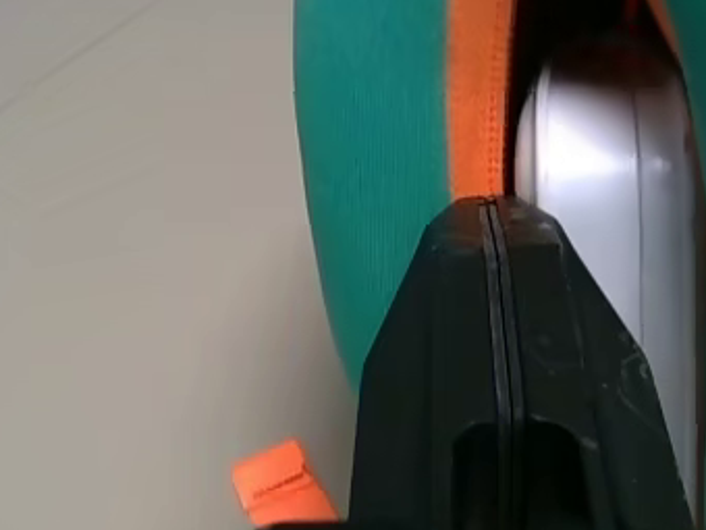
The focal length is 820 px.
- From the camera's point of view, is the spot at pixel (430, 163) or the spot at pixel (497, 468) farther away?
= spot at pixel (430, 163)
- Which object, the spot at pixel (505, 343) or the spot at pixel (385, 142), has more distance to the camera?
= spot at pixel (385, 142)
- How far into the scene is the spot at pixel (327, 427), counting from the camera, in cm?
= 31.3
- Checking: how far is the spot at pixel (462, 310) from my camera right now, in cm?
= 9.0
